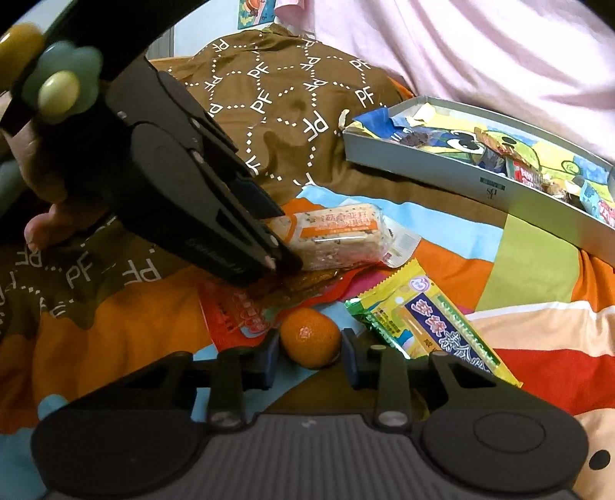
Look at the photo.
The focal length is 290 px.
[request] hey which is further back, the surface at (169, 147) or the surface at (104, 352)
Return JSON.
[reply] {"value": "surface at (104, 352)"}
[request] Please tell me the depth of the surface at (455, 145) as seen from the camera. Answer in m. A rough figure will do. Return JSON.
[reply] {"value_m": 0.32}
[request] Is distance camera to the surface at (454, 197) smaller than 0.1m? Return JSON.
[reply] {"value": false}
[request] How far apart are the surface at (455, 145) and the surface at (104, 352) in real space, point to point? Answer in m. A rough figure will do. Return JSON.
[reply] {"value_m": 0.42}
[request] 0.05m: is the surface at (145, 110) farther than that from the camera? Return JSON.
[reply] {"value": true}
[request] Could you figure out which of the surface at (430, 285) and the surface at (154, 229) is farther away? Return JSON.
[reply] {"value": "surface at (430, 285)"}
